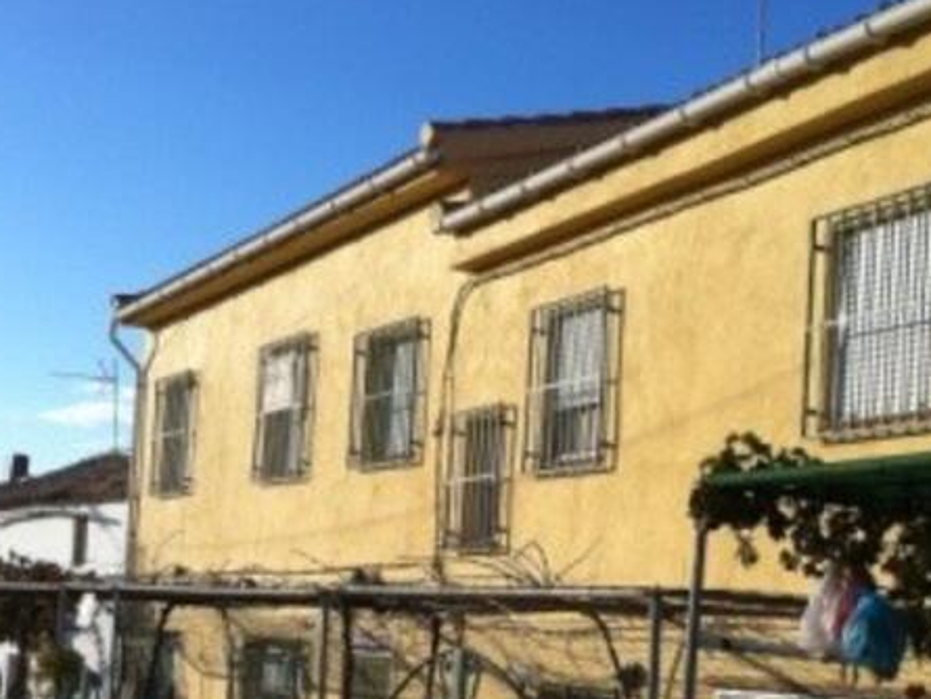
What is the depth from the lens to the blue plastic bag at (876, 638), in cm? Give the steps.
Opposite edges: (875, 587), (875, 677)
Real size across the line of sight ≈ 31.5 cm
Size in the image = 677 − 587 = 90 px
Focal length ≈ 1950 px
Depth = focal length × real size ÷ size in the image = 1950 × 31.5 ÷ 90 = 682.5 cm
